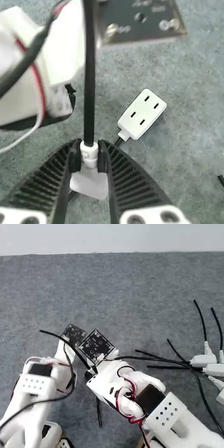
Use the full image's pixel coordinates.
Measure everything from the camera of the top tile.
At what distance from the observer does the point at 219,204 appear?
221mm

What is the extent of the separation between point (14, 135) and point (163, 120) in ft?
0.551

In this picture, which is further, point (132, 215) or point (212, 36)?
point (212, 36)

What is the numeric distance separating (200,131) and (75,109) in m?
0.142

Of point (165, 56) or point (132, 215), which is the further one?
point (165, 56)

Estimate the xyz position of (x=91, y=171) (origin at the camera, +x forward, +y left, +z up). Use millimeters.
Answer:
(135, 13, -38)

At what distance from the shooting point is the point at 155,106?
0.755 ft

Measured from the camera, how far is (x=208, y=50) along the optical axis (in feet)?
0.950

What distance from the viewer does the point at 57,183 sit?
0.092 meters

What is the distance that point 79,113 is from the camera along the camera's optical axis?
24.1 cm

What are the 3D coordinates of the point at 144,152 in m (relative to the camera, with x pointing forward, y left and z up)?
(0.236, -0.035, -0.044)

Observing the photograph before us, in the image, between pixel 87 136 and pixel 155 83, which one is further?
pixel 155 83

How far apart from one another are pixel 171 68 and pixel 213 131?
93 mm

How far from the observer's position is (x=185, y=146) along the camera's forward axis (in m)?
0.238

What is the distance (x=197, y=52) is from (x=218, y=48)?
27mm

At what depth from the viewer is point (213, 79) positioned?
0.277 metres

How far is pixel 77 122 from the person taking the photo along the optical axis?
237 mm

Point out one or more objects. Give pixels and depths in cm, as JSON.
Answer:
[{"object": "white two-prong plug", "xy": [89, 180], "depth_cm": 14.1}, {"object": "white outlet socket", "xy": [142, 114], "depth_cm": 22.7}]
